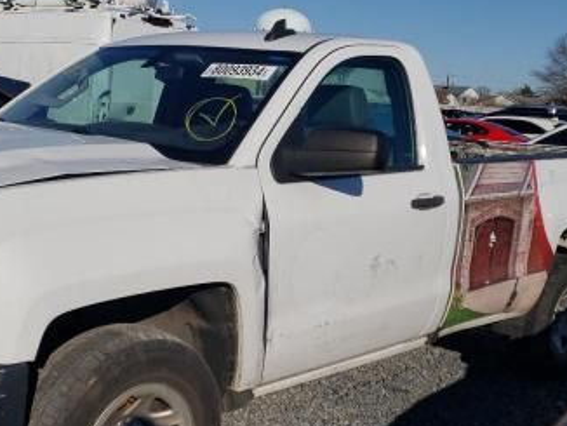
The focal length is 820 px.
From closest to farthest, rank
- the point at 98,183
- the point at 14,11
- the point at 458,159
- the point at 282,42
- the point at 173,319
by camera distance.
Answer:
the point at 98,183 → the point at 173,319 → the point at 282,42 → the point at 458,159 → the point at 14,11

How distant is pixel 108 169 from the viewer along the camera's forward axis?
285 centimetres

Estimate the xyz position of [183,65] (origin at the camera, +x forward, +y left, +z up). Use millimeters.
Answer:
(3924, 480, 703)

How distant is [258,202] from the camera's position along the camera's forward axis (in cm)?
321

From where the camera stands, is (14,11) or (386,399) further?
(14,11)

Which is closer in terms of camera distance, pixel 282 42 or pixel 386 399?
pixel 282 42

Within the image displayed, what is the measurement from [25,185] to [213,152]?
96cm

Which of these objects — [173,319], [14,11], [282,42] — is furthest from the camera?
[14,11]

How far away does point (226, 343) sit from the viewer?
3.23m

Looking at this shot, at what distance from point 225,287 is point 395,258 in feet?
3.51

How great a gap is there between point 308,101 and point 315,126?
127 mm

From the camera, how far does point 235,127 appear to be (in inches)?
135

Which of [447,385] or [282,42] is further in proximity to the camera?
[447,385]

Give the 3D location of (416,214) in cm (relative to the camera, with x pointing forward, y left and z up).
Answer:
(399, -63, -1)

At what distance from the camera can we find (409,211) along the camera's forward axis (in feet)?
13.0

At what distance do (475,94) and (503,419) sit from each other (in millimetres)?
58255

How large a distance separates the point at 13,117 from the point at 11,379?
1979 mm

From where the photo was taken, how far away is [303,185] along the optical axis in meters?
3.42

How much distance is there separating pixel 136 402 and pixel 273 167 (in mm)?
1086

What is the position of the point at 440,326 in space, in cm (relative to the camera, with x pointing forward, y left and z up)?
(443, -83, -60)

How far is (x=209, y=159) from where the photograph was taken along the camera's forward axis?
3.27 m

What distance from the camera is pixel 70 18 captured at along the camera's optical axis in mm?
12381

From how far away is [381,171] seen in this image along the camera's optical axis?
12.6 ft
